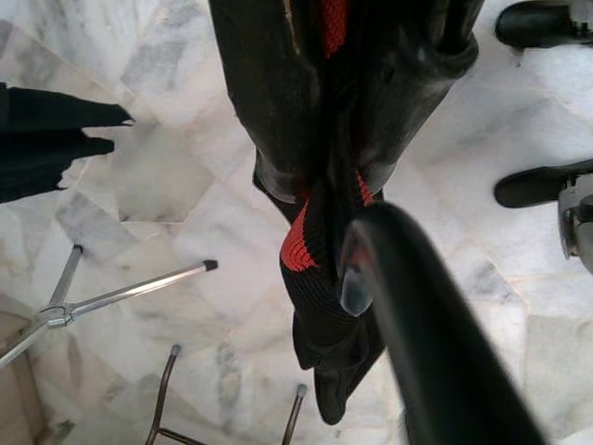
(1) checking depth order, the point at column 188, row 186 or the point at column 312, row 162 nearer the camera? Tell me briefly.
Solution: The point at column 312, row 162 is closest.
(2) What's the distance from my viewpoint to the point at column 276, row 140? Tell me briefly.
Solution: 6.4 centimetres.
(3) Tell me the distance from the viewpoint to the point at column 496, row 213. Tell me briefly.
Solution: Approximately 71.9 centimetres.
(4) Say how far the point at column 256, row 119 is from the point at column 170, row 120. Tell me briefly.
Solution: I'd say 89.2 centimetres.
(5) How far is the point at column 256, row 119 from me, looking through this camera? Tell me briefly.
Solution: I'd estimate 6.1 centimetres.
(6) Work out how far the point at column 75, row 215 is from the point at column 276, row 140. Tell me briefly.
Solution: I'd say 116.9 centimetres.
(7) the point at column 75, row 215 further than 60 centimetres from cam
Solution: yes
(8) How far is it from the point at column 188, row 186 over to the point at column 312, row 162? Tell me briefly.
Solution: Roughly 88.9 centimetres.
